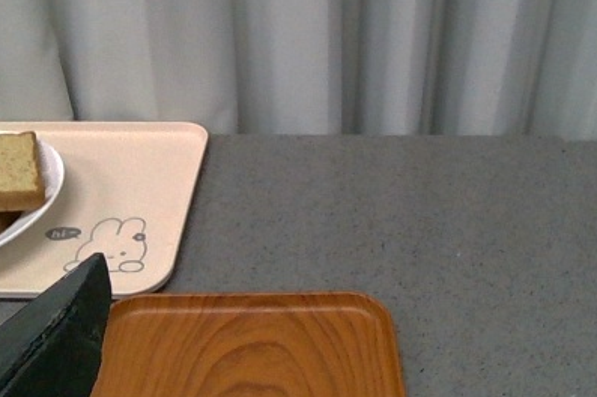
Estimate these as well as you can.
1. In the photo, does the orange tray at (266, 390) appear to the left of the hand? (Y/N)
Y.
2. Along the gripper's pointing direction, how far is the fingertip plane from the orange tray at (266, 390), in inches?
Around 7.3 inches.
